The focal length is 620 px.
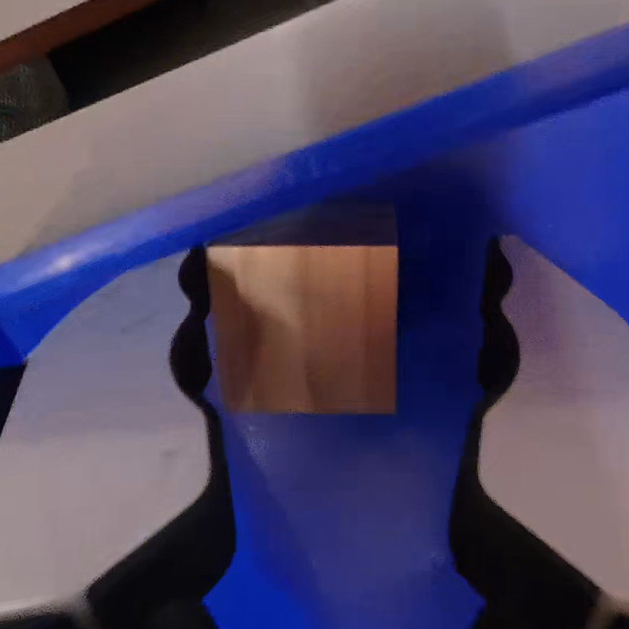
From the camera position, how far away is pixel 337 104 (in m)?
0.150

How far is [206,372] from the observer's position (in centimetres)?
10.7

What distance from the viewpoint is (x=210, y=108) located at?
0.154 m

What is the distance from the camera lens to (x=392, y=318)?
0.416 ft

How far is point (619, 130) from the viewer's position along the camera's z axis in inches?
5.63

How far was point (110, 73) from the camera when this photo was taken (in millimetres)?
168

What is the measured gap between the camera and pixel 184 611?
2.40 inches

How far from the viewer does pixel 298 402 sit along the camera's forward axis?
5.36 inches
